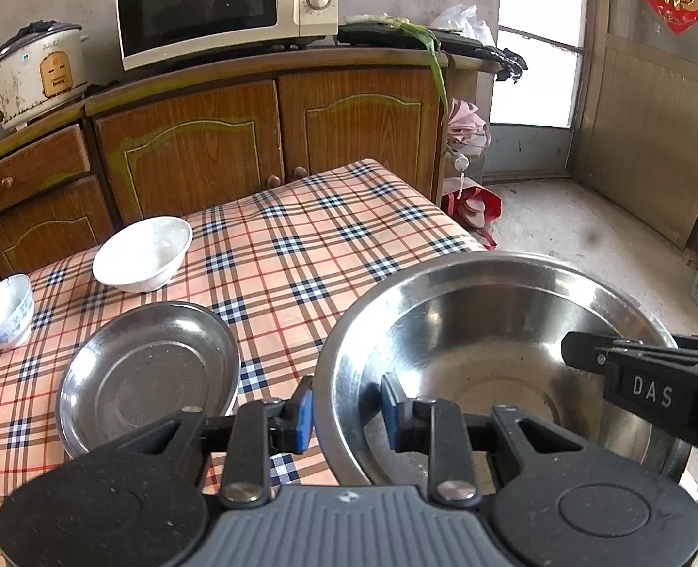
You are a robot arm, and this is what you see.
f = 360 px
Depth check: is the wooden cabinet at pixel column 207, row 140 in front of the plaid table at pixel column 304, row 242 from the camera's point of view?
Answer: no
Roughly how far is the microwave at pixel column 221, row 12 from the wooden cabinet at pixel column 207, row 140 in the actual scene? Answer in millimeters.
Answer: about 288 millimeters
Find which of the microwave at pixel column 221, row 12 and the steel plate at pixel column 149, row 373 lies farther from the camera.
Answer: the microwave
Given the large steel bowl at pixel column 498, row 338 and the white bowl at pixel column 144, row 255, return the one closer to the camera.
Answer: the large steel bowl
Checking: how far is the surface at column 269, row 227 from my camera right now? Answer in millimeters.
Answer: about 553 millimeters
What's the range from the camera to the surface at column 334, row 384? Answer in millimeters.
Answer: about 140 millimeters
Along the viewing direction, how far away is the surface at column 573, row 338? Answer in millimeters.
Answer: about 152 millimeters
